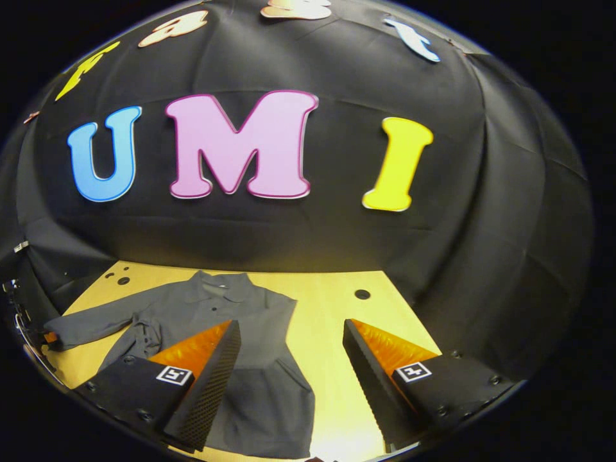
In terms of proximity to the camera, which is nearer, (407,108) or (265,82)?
(265,82)

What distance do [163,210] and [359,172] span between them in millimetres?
574

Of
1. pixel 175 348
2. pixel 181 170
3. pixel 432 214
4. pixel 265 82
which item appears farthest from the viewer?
pixel 432 214

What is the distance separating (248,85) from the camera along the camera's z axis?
36.0 centimetres

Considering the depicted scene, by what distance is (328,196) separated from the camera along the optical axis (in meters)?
0.556

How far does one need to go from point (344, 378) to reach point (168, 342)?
0.436 metres

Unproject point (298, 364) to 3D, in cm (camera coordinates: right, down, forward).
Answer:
(-1.2, 33.0, 36.6)

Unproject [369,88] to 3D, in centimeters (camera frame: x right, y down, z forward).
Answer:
(17.9, -43.0, 40.6)

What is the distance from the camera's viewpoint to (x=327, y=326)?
49.5cm

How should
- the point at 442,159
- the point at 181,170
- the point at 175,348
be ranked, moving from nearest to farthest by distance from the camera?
1. the point at 175,348
2. the point at 181,170
3. the point at 442,159

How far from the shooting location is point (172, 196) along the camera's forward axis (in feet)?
1.569

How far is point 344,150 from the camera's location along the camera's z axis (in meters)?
0.493

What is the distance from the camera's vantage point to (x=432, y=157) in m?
0.540

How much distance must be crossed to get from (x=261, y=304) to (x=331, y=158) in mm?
493

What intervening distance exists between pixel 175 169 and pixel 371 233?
623mm

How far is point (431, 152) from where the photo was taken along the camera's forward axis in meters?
0.531

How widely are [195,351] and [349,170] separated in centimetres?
54.0

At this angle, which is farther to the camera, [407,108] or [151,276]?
[151,276]

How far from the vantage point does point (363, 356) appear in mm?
94

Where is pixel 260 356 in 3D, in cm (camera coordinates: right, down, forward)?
(-9.5, 31.3, 36.8)

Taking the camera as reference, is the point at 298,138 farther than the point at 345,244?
No

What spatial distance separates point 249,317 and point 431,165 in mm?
754

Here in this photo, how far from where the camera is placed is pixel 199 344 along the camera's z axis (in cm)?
9.6
